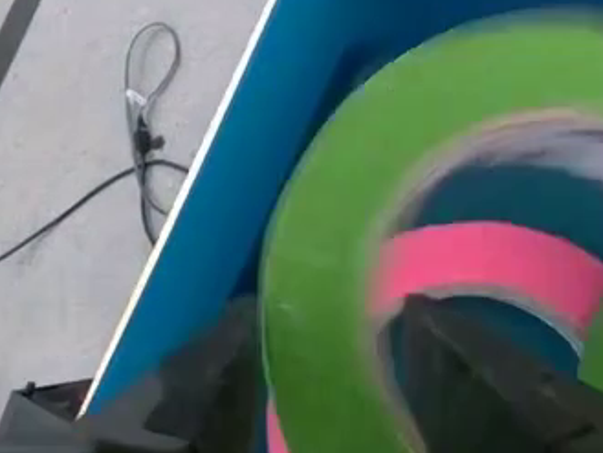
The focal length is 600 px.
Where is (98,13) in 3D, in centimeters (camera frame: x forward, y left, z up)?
(126.8, 44.3, 46.2)

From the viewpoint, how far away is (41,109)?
1265 millimetres

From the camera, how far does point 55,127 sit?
1.25 metres

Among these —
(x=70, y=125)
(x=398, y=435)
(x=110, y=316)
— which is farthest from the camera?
(x=70, y=125)

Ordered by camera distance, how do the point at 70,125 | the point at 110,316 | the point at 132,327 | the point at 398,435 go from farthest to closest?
the point at 70,125
the point at 110,316
the point at 132,327
the point at 398,435

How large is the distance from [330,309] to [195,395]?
41mm

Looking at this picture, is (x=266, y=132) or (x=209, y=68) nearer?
(x=266, y=132)

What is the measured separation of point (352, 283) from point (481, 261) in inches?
2.88

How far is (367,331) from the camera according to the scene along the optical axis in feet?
0.34

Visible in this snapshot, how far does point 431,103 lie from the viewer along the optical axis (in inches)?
4.13

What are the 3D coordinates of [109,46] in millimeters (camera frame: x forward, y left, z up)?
(1248, 411, 384)

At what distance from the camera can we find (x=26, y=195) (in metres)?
1.24

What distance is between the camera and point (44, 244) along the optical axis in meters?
1.21

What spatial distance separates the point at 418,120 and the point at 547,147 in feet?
0.10

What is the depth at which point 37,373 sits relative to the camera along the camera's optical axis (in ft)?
3.82

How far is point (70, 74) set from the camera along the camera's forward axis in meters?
1.26

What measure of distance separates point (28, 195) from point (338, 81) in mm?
1193

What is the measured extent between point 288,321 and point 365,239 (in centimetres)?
2.0

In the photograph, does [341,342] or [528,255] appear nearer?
[341,342]

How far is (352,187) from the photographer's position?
0.10m

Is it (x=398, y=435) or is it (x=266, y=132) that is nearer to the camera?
(x=398, y=435)

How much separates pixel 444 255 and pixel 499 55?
71mm

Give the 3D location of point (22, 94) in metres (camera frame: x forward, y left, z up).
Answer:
(1.284, 0.616, 0.292)
